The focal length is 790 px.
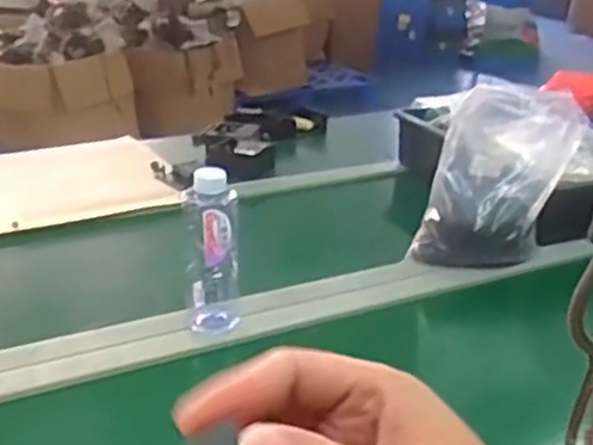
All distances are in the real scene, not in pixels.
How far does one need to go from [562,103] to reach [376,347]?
1.356 feet

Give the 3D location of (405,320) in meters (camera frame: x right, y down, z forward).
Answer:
(0.151, 0.137, 1.091)

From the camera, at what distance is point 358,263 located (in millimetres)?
1559

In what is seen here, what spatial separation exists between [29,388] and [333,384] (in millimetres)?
535

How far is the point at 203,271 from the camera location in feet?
2.72

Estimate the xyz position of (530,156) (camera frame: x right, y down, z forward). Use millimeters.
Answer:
(316, -88, 1061)

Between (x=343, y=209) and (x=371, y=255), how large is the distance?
108mm

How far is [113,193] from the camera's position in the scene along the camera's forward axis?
4.245 feet

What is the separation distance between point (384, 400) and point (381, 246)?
4.117 feet

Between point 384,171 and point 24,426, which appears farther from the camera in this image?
point 384,171

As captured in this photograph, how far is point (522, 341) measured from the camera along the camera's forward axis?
3.321 feet

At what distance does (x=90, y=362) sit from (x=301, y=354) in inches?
20.77

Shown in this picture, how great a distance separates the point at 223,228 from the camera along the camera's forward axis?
31.44 inches

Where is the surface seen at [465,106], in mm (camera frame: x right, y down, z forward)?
(205, -140, 954)

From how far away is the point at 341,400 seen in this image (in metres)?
0.27

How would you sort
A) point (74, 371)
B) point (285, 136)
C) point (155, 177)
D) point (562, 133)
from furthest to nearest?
point (285, 136) → point (155, 177) → point (562, 133) → point (74, 371)

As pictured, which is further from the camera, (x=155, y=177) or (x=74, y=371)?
(x=155, y=177)

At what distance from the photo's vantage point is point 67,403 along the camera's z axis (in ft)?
2.86

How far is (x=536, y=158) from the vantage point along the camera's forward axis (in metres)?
1.01

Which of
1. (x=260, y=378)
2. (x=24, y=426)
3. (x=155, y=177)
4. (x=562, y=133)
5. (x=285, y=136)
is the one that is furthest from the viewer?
(x=285, y=136)

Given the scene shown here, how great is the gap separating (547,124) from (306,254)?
0.68m

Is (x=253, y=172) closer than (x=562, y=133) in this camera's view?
No

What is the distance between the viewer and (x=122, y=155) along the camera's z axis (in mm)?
1387
